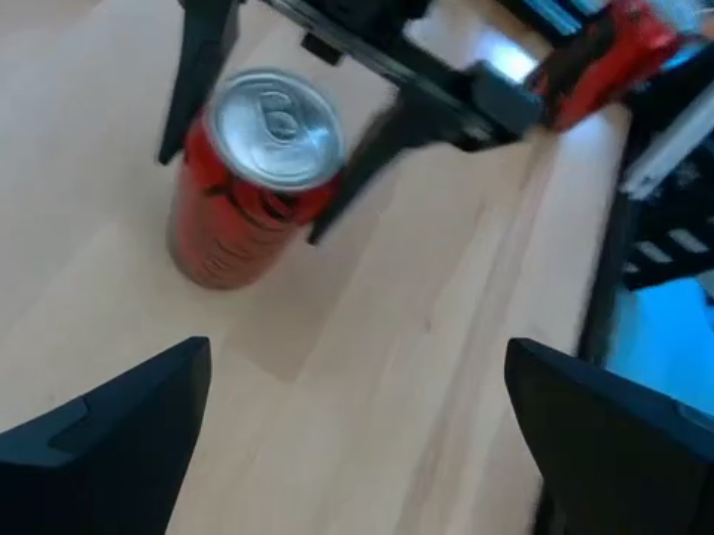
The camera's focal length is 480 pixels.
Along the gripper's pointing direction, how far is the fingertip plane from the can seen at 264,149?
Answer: 94 millimeters
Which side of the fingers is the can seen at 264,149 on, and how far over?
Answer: Left: 29 millimeters
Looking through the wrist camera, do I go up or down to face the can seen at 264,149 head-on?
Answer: Up
